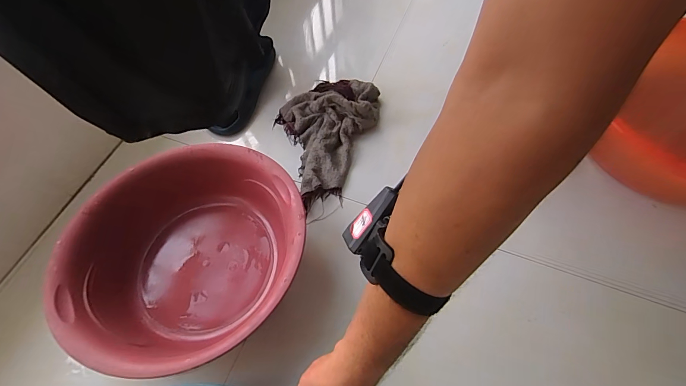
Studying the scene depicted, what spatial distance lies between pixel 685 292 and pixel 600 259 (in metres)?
0.209

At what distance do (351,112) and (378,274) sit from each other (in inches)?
20.58

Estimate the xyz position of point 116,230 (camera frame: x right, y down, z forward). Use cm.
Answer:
(-39.2, 6.5, 60.6)

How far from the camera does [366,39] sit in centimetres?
188.9

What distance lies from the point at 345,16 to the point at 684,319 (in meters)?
1.821

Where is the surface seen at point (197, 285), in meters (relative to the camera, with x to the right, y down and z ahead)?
(-0.259, 0.166, 0.625)

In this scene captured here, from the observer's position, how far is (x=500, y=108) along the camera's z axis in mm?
196

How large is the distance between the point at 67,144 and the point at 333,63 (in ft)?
4.735

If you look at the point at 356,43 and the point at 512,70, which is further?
the point at 356,43

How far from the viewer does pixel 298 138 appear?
0.760 metres

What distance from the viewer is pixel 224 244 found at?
2.136 ft

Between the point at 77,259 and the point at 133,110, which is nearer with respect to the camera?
the point at 133,110

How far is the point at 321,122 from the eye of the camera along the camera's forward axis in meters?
0.740

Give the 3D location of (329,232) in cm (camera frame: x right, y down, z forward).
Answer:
(-2.7, 7.5, 66.9)

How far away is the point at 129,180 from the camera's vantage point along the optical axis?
0.609 meters

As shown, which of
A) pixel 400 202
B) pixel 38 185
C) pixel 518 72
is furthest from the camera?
pixel 38 185

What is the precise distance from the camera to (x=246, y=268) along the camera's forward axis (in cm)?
62.7

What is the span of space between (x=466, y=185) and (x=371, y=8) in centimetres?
192.4

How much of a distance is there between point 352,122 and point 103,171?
535mm

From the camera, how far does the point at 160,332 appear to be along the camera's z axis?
541 mm

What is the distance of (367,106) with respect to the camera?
73.4 cm

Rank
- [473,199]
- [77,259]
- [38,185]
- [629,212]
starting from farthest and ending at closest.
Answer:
[629,212], [38,185], [77,259], [473,199]
